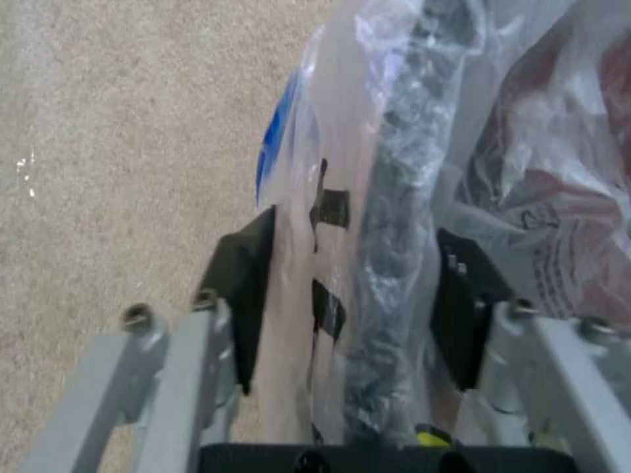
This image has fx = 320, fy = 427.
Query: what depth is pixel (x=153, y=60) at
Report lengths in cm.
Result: I'd estimate 29.2 cm.
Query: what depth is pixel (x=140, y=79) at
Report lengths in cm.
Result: I'd estimate 29.2 cm.
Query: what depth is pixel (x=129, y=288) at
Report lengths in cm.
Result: I'd estimate 29.5 cm.
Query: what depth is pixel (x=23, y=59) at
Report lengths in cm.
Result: I'd estimate 28.8 cm.
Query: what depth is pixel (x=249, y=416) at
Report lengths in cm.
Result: I'd estimate 31.0 cm.
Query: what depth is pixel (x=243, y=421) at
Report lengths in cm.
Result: I'd estimate 30.8 cm.
